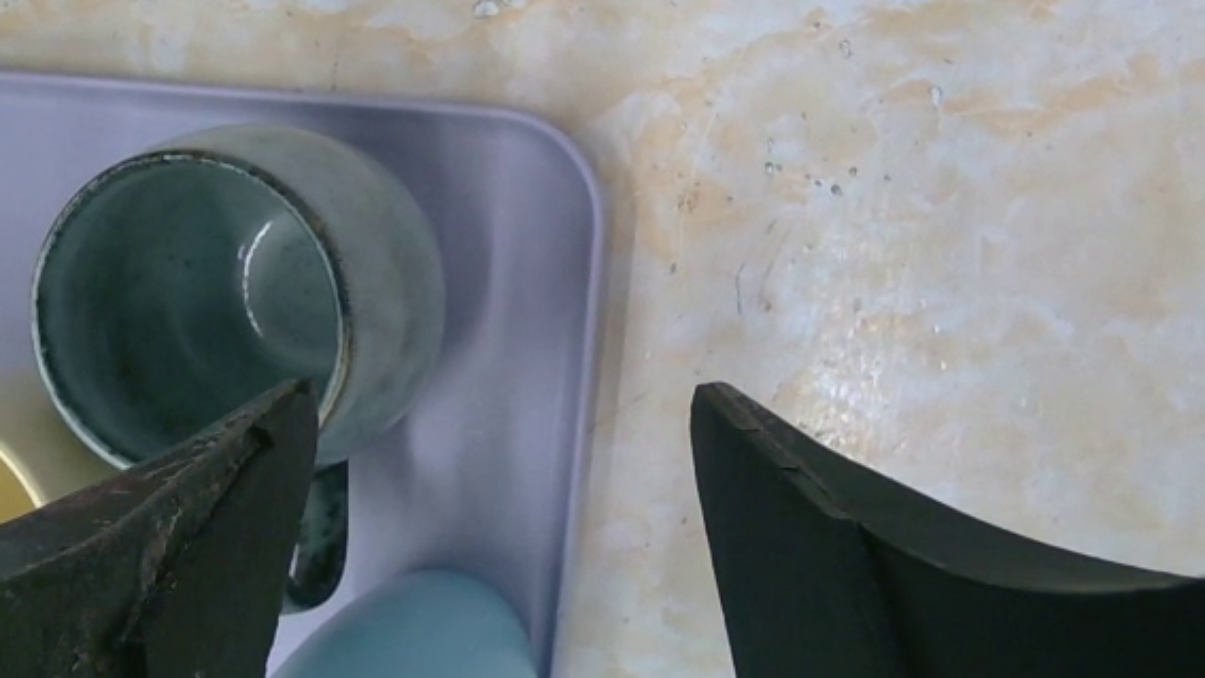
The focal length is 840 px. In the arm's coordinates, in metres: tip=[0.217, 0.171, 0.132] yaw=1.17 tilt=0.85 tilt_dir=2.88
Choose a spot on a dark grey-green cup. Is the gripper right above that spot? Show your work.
Dark grey-green cup: pixel (209, 294)
Where the gripper would land: (569, 341)
Offset right in the picture ≈ -0.112 m
Offset up in the picture ≈ 0.015 m
Picture right, in the arm's axes = (cos(yaw), sin(yaw)) = (cos(1.17), sin(1.17)) = (0.390, 0.921)
Picture up, in the arm's axes = (-sin(yaw), cos(yaw)) = (-0.921, 0.390)
Move = offset right * picture right + offset up * picture up = -0.112 * (0.390, 0.921) + 0.015 * (-0.921, 0.390) = (-0.057, -0.097) m
New position = tip + move = (0.217, 0.171) + (-0.057, -0.097) = (0.160, 0.074) m
Distance to move = sqrt((-0.057)^2 + (-0.097)^2) = 0.113 m
Lined up (within 0.02 m)? 0.113 >= 0.02, so no
